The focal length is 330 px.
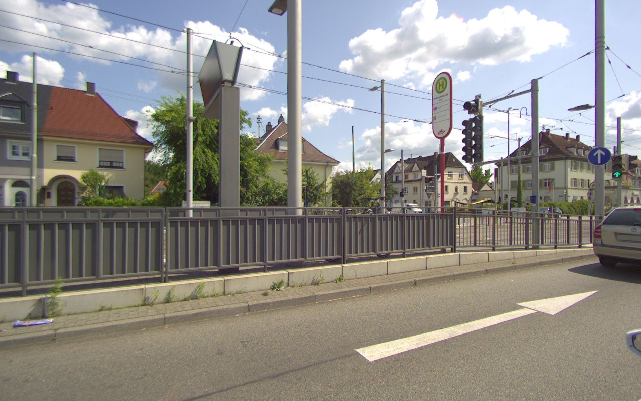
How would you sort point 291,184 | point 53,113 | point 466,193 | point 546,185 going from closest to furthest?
point 291,184
point 53,113
point 546,185
point 466,193

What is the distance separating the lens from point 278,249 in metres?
5.25

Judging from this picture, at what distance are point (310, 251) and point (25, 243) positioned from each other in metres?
3.64

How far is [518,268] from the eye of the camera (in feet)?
23.0

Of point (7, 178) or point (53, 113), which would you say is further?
point (53, 113)

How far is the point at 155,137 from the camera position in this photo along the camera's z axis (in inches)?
1095

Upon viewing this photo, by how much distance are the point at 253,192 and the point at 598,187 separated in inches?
2668

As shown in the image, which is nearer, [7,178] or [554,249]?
[554,249]

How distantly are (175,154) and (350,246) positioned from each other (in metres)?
24.3

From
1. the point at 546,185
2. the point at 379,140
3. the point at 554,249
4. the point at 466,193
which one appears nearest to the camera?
the point at 554,249

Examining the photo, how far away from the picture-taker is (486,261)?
288 inches

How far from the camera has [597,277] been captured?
656cm

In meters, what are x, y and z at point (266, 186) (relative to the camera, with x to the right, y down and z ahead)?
(-5.11, -1.44, 29.64)

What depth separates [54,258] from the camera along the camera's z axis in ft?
12.5

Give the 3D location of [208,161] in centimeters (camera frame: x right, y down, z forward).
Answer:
(-862, -295, 2467)

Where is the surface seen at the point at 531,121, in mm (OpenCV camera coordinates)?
(5740, -2142, 9042)

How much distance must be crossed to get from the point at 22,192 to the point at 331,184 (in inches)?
1052

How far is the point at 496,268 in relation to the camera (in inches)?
276

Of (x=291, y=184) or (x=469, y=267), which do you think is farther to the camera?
(x=469, y=267)

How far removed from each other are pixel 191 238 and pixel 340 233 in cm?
245

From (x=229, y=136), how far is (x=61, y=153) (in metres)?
27.3

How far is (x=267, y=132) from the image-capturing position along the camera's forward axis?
1432 inches

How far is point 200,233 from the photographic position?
15.1 ft
